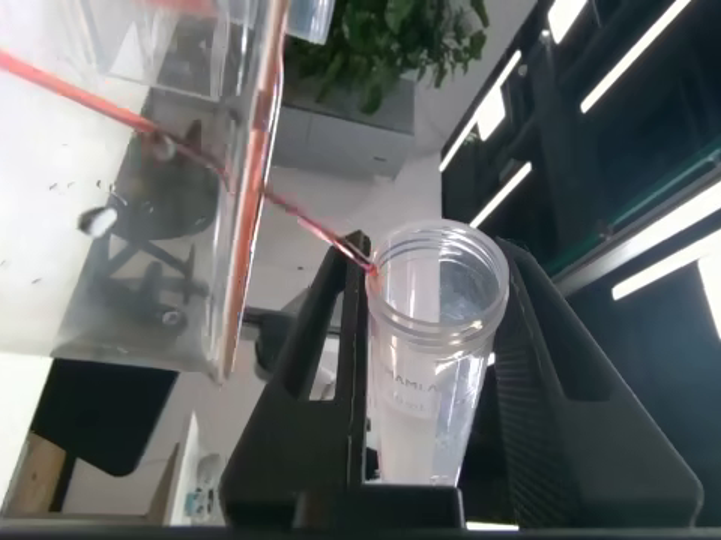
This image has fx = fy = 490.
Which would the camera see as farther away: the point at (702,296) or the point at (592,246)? point at (592,246)
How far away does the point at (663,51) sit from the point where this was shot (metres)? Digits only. 3.40
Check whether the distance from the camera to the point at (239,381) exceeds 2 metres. Yes
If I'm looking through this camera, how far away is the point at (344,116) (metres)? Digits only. 3.27
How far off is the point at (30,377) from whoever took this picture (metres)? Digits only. 0.26
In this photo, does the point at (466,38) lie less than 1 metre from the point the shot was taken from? No
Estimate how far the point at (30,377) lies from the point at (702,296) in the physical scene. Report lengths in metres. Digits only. 3.71
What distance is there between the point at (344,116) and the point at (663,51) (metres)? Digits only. 2.37
